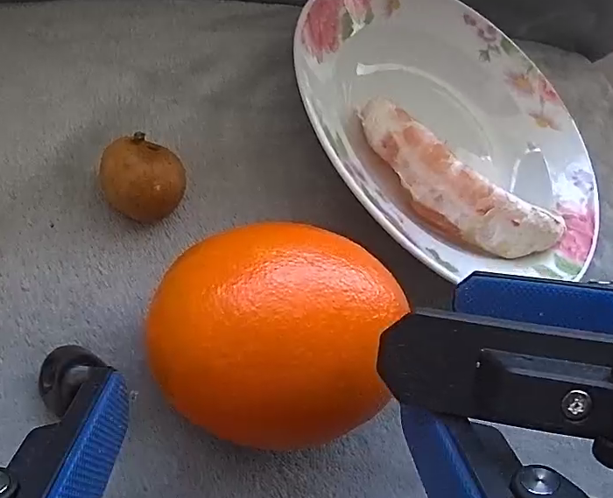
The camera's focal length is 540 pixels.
| real distance the spot at (67, 147) to the spot at (169, 136) | 0.040 m |
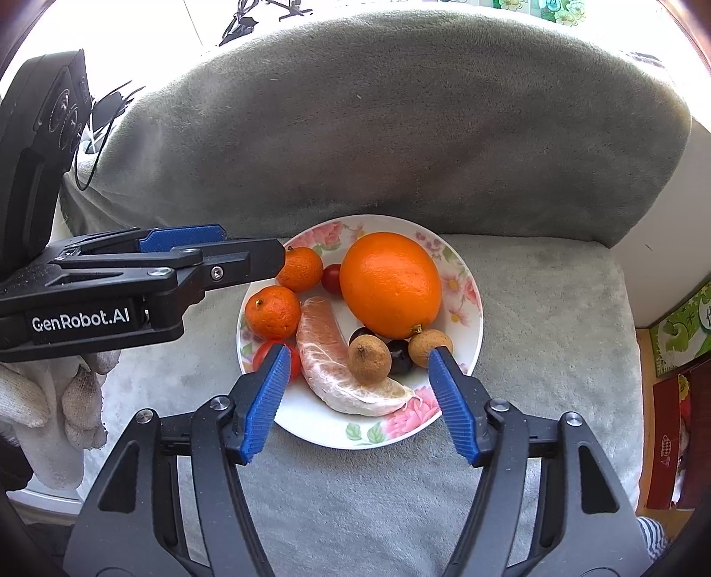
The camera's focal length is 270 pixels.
| real distance the spot at (457, 199) to the spot at (252, 359) | 0.201 m |
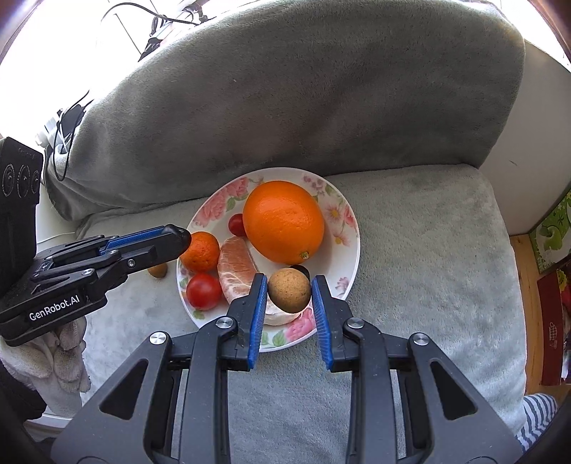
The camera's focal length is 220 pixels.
| real distance the spot at (338, 405) to the spot at (427, 255) | 0.150 m |
